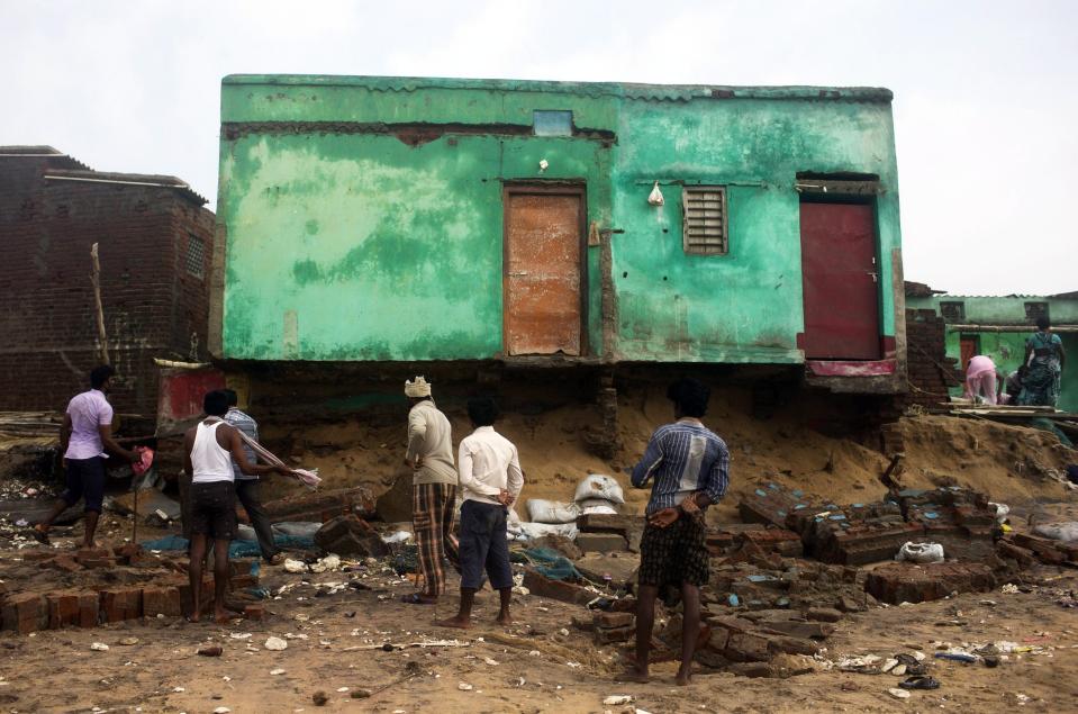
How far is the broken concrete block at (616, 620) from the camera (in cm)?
616.0
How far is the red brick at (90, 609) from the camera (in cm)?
584.4
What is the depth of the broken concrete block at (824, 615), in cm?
658.6
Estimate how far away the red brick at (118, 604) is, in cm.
599.2
